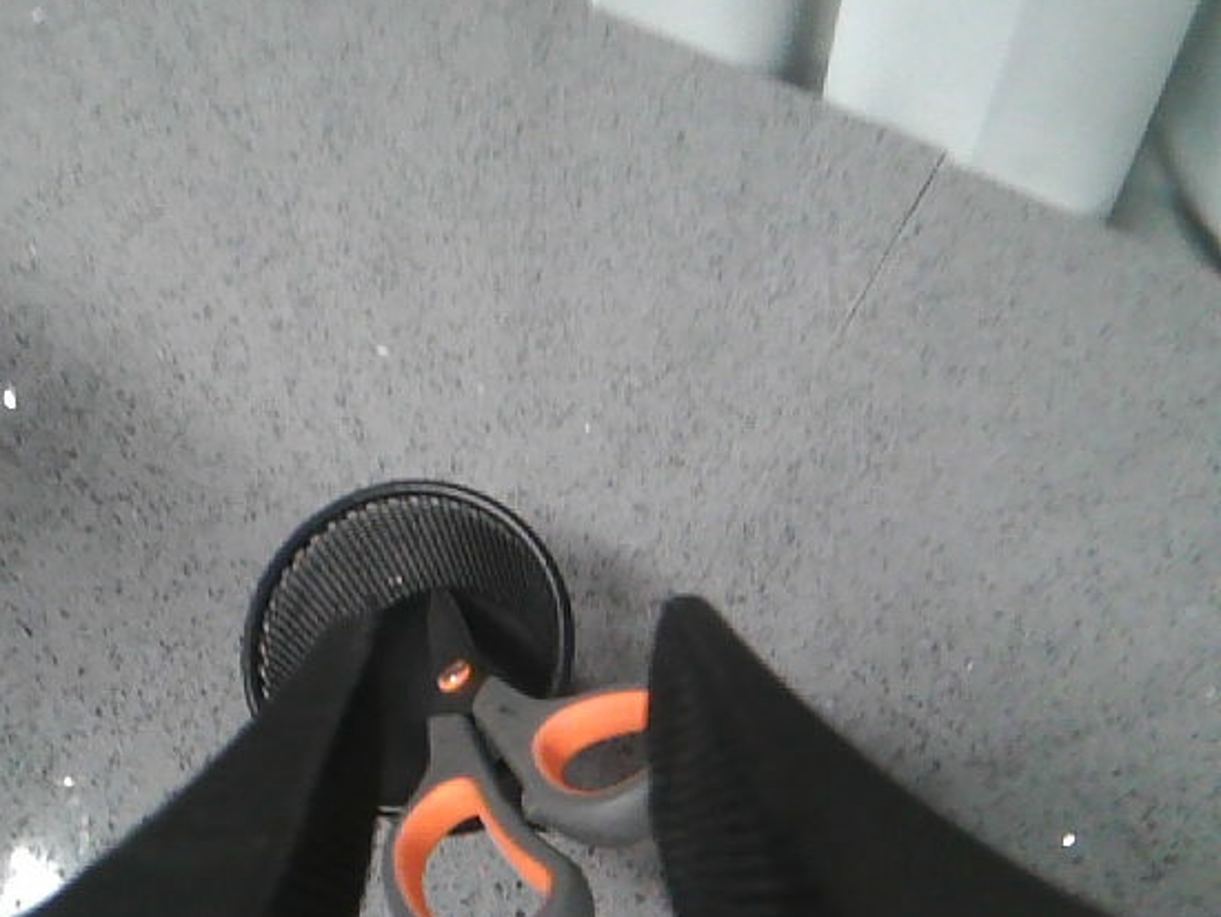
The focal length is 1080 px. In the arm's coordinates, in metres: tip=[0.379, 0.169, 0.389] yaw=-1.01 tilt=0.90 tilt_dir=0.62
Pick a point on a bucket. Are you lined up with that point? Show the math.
Bucket: at (314, 605)
Going straight down, the gripper lands at: (572, 847)
Gap right in the image: about -0.074 m
Gap up in the image: about 0.078 m
Image right, in the arm's axes = (cos(yaw), sin(yaw)) = (cos(-1.01), sin(-1.01)) = (0.532, -0.847)
Image up, in the arm's axes = (-sin(yaw), cos(yaw)) = (0.847, 0.532)
Move = gap right * image right + gap up * image up = -0.074 * (0.532, -0.847) + 0.078 * (0.847, 0.532) = (0.027, 0.104) m
Target = tip + move = (0.379, 0.169) + (0.027, 0.104) = (0.406, 0.273) m
Distance to move = sqrt(0.027^2 + 0.104^2) = 0.107 m
Lined up (within 0.02 m)? 0.107 >= 0.02, so no
